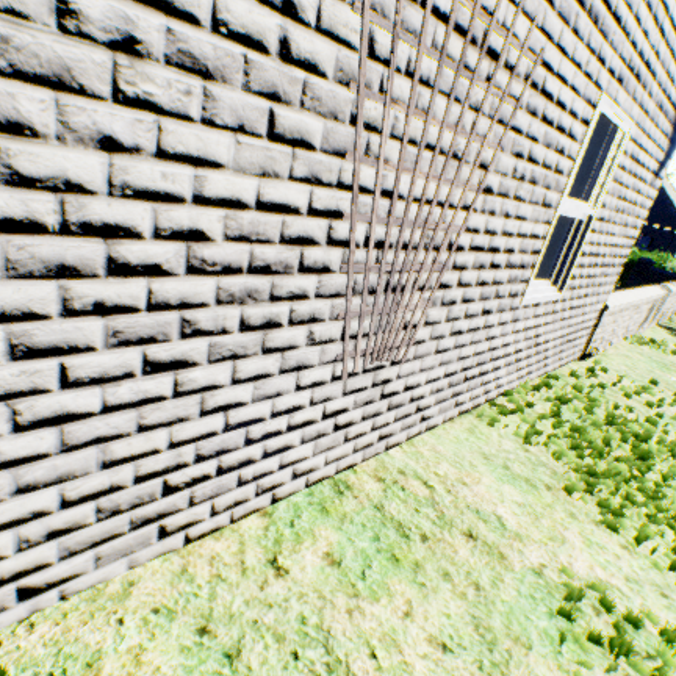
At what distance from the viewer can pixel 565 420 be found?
4.38 m

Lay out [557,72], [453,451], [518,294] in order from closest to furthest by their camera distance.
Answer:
[557,72] → [453,451] → [518,294]

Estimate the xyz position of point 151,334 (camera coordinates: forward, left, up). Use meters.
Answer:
(1.70, 0.61, 0.00)

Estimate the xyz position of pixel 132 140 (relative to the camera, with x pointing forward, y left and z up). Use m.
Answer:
(1.44, 0.55, 0.53)

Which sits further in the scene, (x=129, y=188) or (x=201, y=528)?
(x=201, y=528)

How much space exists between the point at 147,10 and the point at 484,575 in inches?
101

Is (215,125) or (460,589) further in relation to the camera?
(460,589)

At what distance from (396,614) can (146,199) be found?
6.08 feet

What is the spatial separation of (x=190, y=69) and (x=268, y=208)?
499 millimetres

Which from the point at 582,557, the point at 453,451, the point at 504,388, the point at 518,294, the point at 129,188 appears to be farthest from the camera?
the point at 504,388

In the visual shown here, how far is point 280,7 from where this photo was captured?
1603mm

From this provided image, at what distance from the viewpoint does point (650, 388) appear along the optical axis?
19.6ft

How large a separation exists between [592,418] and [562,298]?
124cm

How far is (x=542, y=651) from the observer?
2010 millimetres

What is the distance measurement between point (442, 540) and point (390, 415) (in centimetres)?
88

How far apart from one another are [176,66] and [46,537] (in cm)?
154

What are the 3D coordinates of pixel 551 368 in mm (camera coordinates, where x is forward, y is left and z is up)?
(5793, -2544, -380)

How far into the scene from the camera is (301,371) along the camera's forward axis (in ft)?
7.74

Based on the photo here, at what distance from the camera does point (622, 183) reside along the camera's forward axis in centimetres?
483

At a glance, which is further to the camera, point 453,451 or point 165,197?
point 453,451

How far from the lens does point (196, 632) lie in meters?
1.80

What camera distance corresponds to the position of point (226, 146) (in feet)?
5.40

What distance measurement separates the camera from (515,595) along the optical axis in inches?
90.7
